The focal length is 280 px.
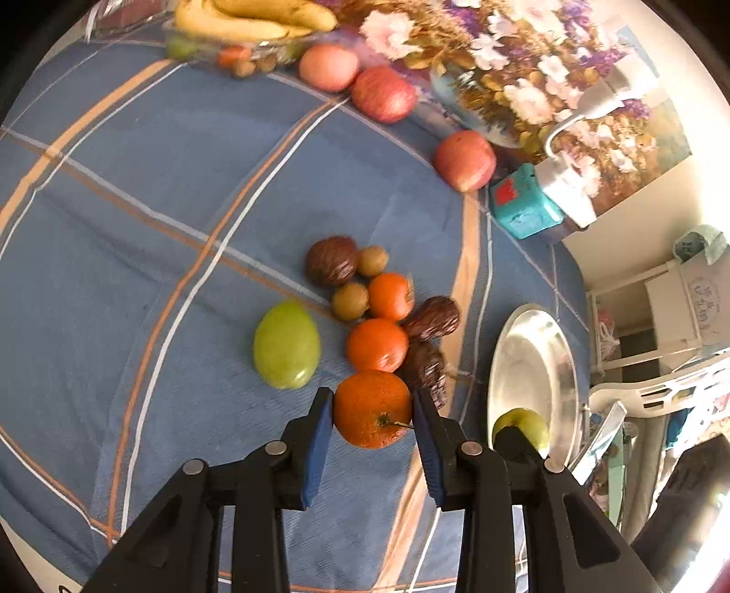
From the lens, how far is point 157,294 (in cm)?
13.3

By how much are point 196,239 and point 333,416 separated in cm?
14.1

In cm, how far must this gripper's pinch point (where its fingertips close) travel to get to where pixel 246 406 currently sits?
7.5

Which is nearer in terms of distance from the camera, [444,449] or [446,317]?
[444,449]

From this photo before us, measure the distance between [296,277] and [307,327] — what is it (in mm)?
48

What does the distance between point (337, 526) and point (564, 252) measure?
610 mm

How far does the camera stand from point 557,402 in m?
0.312

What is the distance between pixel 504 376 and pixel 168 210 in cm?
33.4

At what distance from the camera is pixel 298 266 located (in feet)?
0.604

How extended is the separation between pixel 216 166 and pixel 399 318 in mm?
181

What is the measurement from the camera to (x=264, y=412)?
0.499ft

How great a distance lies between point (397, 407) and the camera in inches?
4.17

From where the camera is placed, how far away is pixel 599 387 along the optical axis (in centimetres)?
40.4

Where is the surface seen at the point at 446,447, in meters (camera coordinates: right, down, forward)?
(0.023, 0.038, 0.077)

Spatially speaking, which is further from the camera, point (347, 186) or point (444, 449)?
point (347, 186)

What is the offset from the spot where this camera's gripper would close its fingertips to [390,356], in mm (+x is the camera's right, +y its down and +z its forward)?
(13, -12, 41)

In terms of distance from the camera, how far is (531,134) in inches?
10.82

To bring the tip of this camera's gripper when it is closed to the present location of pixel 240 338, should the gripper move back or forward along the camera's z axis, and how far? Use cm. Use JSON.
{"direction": "forward", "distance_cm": 2.5}

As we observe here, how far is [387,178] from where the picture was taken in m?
0.244

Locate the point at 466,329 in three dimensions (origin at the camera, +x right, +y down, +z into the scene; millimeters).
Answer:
(91, 8, 251)

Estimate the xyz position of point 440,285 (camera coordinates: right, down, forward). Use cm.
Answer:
(6.4, -3.1, 24.4)

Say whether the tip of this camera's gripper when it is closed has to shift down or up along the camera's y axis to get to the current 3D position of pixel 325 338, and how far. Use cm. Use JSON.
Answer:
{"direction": "up", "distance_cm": 2.3}

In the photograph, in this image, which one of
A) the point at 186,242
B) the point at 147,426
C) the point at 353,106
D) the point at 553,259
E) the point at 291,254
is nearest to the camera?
the point at 147,426

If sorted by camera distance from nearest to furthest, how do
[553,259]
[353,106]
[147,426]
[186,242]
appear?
[147,426] < [186,242] < [353,106] < [553,259]

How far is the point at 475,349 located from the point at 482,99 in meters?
0.318

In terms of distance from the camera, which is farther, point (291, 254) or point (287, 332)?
point (291, 254)

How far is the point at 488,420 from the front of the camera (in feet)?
0.655
